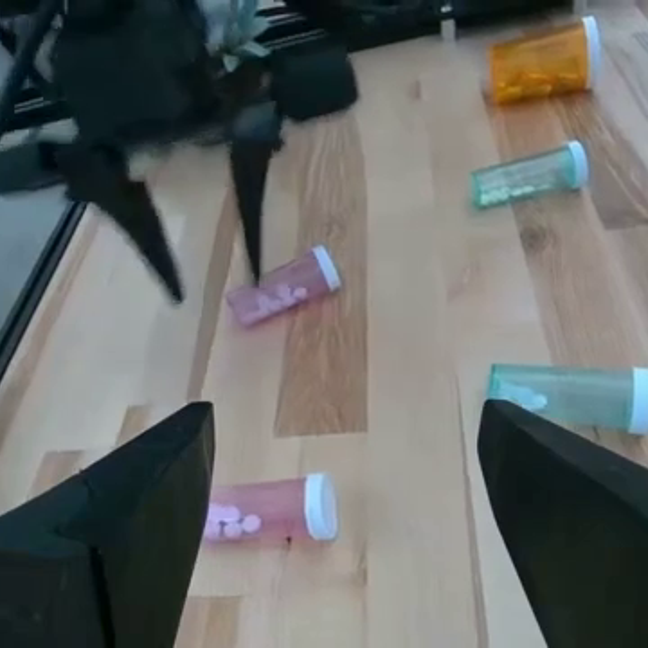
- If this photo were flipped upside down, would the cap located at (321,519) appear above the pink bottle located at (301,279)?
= yes
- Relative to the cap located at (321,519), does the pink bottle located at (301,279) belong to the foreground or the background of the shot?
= the background
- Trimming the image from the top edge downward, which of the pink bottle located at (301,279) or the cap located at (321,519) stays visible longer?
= the cap
